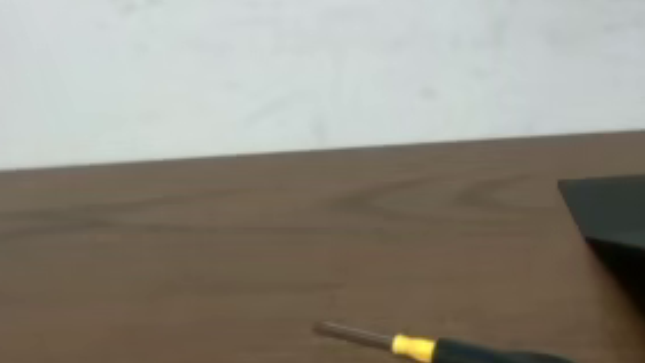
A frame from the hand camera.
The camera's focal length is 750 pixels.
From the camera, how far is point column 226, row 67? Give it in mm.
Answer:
About 607 mm.
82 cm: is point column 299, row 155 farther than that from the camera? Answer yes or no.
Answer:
no
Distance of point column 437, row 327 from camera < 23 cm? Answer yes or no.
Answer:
no
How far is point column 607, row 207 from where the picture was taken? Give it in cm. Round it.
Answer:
Maybe 49 cm.
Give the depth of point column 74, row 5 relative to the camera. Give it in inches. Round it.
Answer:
Depth: 23 in.
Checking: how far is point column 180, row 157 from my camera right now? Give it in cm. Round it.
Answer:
64 cm from the camera.
